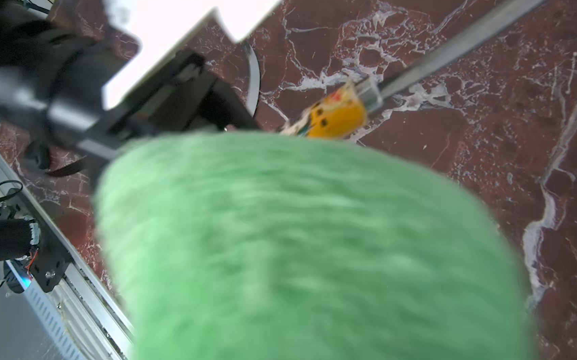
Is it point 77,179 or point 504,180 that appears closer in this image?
point 504,180

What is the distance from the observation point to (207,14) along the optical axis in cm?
7.8

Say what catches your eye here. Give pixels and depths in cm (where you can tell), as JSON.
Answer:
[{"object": "labelled handle", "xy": [336, 116], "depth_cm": 11.0}, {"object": "rag", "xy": [305, 260]}]

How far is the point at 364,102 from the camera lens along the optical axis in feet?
0.348

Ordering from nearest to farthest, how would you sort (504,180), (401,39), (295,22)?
(504,180) < (401,39) < (295,22)

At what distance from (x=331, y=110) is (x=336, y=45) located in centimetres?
21.1

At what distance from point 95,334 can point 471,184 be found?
1.752ft

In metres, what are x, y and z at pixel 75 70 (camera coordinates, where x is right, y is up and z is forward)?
(-0.102, 0.049, 0.102)

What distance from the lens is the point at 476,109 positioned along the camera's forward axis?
0.800ft

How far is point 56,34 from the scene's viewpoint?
10.5 centimetres

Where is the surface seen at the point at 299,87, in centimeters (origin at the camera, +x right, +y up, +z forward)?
(1.2, 10.8, 28.8)

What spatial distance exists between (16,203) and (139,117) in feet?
1.768

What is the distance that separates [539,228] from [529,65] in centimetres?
14.5

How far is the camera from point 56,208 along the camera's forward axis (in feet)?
1.233

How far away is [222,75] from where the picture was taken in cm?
31.5

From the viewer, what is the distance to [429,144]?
251mm

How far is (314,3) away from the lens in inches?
11.44

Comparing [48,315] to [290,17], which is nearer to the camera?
[290,17]
